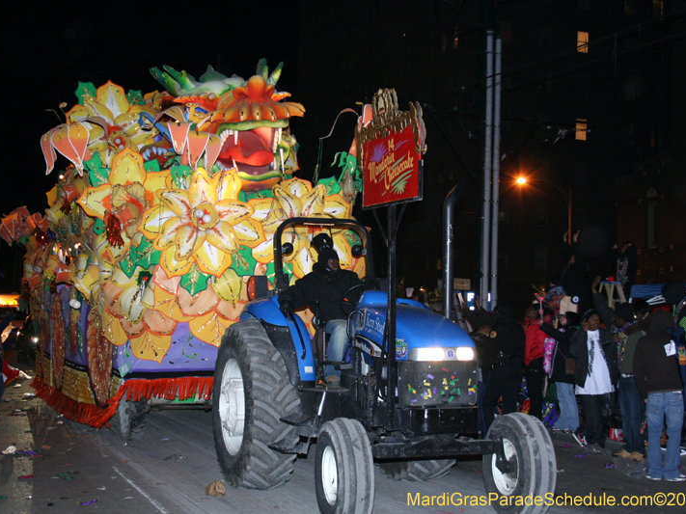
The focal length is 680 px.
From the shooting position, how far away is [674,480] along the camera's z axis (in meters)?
7.24

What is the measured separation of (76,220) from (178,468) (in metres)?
4.43

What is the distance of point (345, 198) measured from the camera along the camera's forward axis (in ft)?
28.5

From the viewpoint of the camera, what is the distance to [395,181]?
5.29 meters

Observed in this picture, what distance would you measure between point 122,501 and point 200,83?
5.11m

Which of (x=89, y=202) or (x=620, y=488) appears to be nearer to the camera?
(x=620, y=488)

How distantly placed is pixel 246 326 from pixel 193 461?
1.91 metres

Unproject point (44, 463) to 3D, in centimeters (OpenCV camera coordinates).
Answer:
(-328, 227, 736)

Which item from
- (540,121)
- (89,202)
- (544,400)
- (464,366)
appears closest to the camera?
(464,366)

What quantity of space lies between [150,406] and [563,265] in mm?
34605

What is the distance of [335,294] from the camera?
6.16 metres

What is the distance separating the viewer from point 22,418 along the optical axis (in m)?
10.6

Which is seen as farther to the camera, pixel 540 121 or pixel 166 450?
pixel 540 121

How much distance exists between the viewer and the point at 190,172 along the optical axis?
7931mm

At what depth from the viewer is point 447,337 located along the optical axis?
17.1 feet

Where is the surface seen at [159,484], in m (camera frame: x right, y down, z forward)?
(-1.76, 2.18, 6.43)

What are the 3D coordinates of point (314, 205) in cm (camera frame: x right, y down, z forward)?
(-36, -63, 835)

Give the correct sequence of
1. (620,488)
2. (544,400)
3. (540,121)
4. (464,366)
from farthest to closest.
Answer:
1. (540,121)
2. (544,400)
3. (620,488)
4. (464,366)

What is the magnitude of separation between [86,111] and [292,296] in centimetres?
476

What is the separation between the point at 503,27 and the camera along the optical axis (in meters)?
37.6

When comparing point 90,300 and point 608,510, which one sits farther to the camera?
point 90,300

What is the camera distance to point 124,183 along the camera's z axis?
8131mm

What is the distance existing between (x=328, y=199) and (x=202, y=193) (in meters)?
1.60
